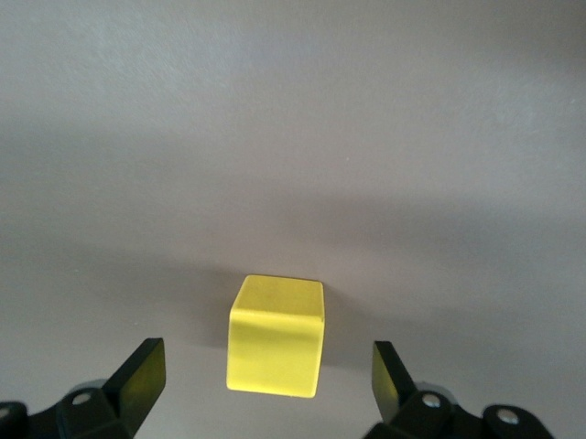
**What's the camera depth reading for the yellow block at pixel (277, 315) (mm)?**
Somewhere near 184 mm.

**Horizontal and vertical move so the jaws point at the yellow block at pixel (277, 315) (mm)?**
Move 2 mm to the right and 8 mm up.

